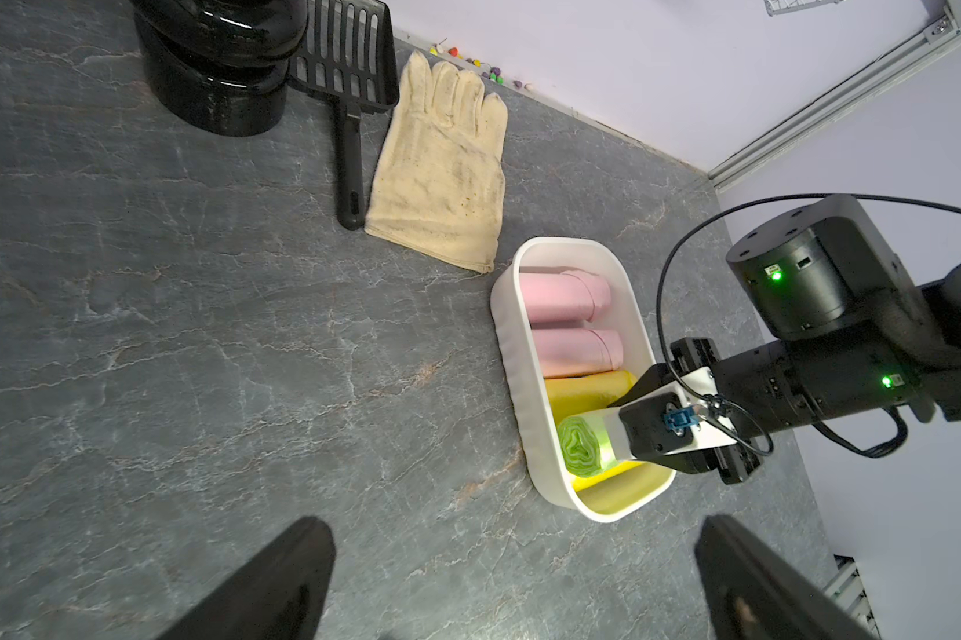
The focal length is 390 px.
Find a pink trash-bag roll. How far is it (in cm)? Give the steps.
Pixel: (574, 351)
Opposite edges: (577, 328), (578, 375)
Apparent span = sqrt((578 - 577)^2 + (375 - 328)^2) = 47 px
True span ≈ 4.5 cm
Distance from the camera = focal length * true span / apparent span = 390 * 4.5 / 47 = 37.3 cm
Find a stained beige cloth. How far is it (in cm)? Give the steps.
Pixel: (435, 208)
Opposite edges: (383, 144), (503, 176)
Apparent span = sqrt((503 - 383)^2 + (176 - 144)^2) = 124 px
True span ≈ 13.6 cm
Distance from the camera = focal length * true span / apparent span = 390 * 13.6 / 124 = 42.8 cm
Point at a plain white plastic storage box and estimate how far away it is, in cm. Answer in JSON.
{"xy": [613, 498], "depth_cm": 35.4}
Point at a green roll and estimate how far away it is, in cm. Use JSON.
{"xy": [582, 432], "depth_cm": 31.5}
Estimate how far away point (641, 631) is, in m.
0.385
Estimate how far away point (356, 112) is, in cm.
35.8
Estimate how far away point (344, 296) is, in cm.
32.1
